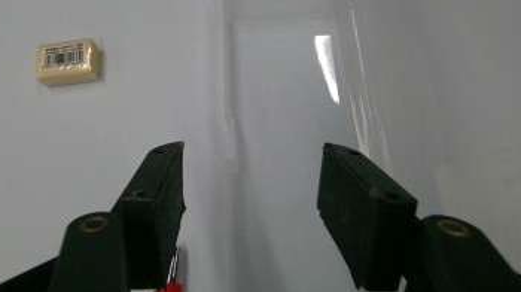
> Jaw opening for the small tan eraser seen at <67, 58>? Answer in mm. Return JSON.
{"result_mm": 24}
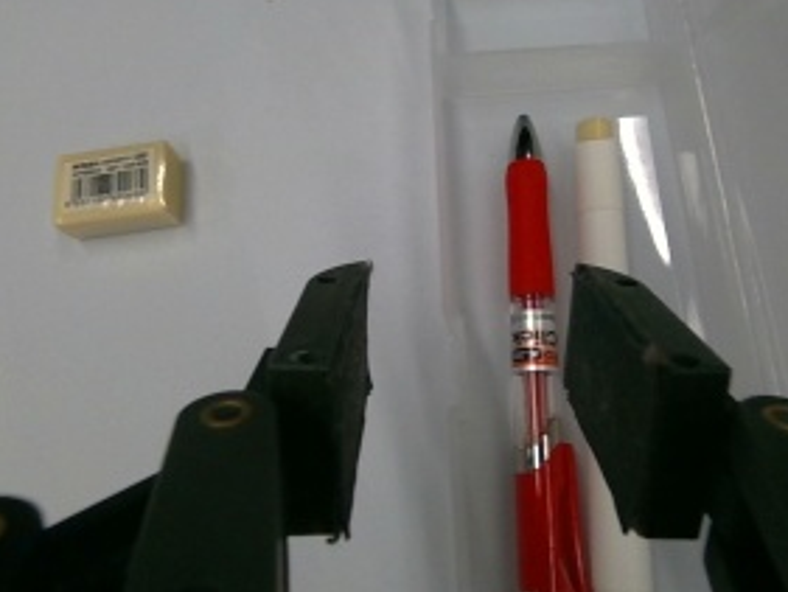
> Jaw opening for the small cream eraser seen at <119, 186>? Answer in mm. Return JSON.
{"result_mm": 24}
